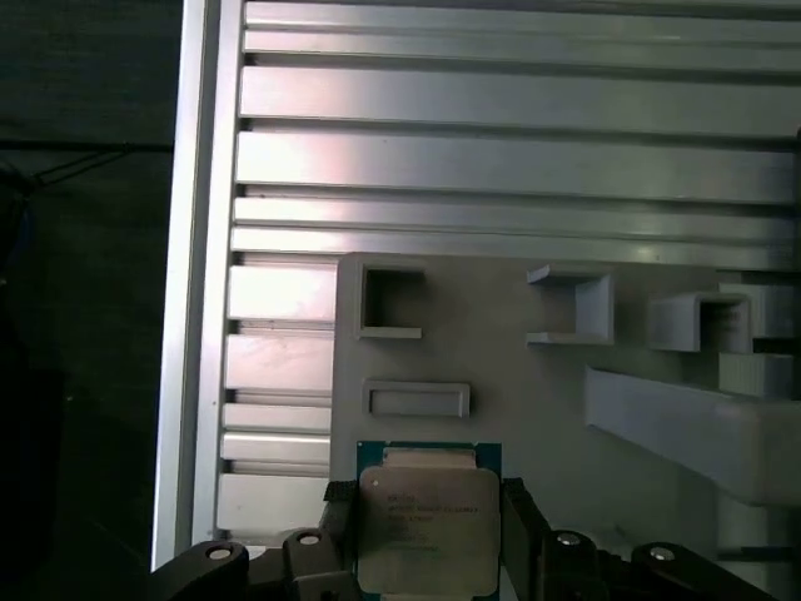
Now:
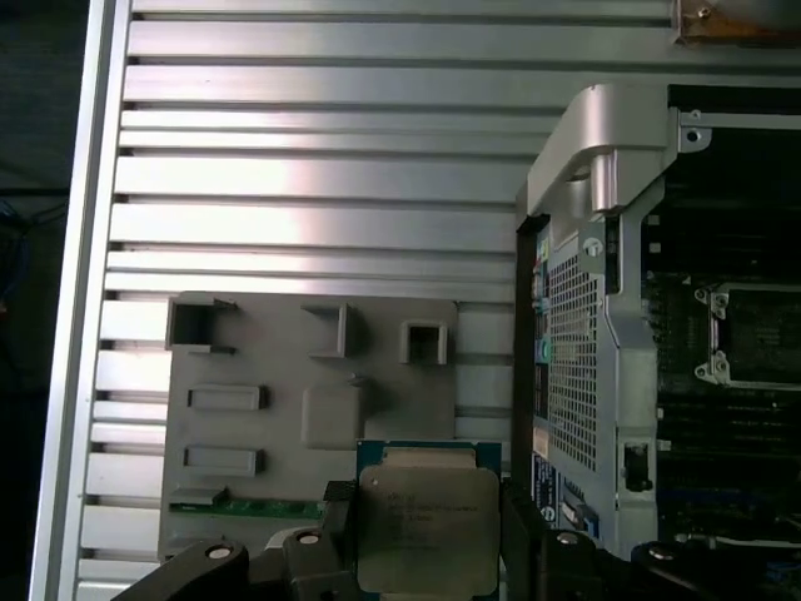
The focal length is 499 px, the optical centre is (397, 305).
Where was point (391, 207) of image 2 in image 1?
[622, 143]
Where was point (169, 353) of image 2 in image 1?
[331, 338]
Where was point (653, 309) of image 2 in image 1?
out of view
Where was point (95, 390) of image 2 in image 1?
[224, 388]
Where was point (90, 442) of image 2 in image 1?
[221, 459]
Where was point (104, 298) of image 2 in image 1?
[230, 263]
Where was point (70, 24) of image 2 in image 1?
out of view
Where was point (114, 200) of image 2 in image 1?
[239, 128]
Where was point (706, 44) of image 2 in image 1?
out of view
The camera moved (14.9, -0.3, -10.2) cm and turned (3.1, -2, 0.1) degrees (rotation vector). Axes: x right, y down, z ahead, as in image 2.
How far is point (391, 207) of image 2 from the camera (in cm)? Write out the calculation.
In image 1: (622, 143)
Lens distortion: small
Without the rotation = (622, 143) rotated by (-3.1, 2, -0.1) degrees = (639, 170)
Shift in x = 639 - 391 = 248 px
Pixels from centre = 639 - 397 = 242 px
Depth = (focal length * move right - pixels from centre * move ahead) / shift = (499 * 14.9 - 242 * (-10.2)) / 248 = (7435.1 - (-2468.4)) / 248 = 9903.5 / 248 = 39.9 cm
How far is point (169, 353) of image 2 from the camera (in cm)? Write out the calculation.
In image 1: (331, 338)
Lens distortion: small
Without the rotation = (331, 338) rotated by (-3.1, 2, -0.1) degrees = (348, 365)
Shift in x = 348 - 169 = 179 px
Pixels from centre = 348 - 397 = -49 px
Depth = (focal length * move right - pixels from centre * move ahead) / shift = (499 * 14.9 - (-49) * (-10.2)) / 179 = (7435.1 - 499.8) / 179 = 6935.3 / 179 = 38.7 cm
